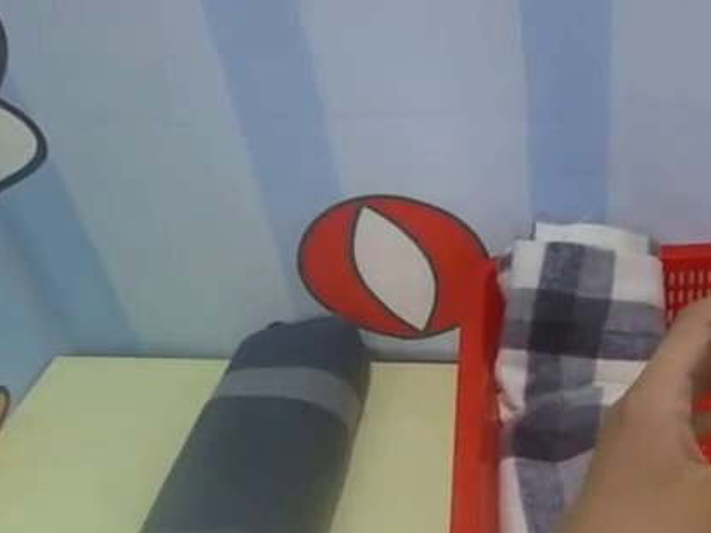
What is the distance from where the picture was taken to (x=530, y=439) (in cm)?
51.2

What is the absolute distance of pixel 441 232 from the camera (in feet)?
2.144

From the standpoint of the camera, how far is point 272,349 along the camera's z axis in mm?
691

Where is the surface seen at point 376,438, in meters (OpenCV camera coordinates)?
(0.015, 0.144, 0.691)

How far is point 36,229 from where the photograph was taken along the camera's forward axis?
0.718 metres

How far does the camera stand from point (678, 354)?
1.013 feet

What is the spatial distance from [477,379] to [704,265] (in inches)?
7.44

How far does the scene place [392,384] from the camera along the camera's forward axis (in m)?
0.781

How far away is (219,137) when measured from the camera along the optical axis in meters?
0.633

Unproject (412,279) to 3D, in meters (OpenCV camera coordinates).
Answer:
(0.042, 0.011, 0.683)

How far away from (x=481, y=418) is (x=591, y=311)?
4.24 inches

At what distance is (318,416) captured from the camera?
63.6 centimetres

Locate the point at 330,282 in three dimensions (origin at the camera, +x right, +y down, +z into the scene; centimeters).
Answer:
(-1.8, 1.4, 69.6)

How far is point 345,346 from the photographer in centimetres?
69.5

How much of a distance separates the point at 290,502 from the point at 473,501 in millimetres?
144
